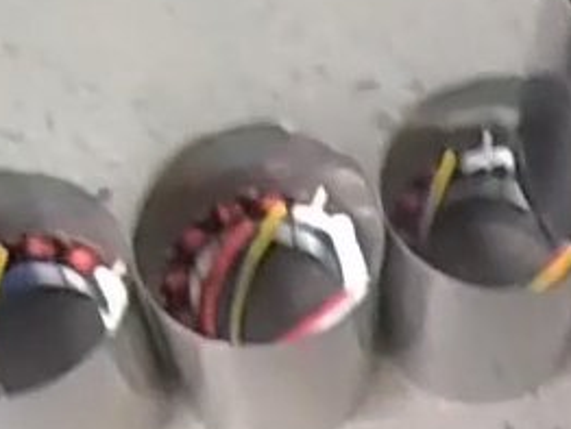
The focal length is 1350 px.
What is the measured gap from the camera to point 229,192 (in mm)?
740

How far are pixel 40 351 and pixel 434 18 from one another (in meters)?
0.338

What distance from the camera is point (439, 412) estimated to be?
770 millimetres

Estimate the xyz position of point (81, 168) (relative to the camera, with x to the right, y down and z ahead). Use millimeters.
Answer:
(-126, -28, 854)

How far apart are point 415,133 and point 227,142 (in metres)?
0.118

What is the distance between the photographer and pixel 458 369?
2.493 feet

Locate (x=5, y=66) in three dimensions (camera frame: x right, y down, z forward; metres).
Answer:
(-0.179, -0.094, 0.891)

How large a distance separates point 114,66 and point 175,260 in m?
0.216

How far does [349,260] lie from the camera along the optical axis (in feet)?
2.328

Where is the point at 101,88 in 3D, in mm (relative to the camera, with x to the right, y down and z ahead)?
(-117, -80, 880)

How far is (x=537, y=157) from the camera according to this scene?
0.643 meters

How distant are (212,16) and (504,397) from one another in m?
0.318

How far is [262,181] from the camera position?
2.404 ft

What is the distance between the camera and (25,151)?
0.860 m

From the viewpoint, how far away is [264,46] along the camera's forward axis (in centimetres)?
88.7

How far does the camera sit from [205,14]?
89.7cm

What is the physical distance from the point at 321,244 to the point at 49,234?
0.469 ft
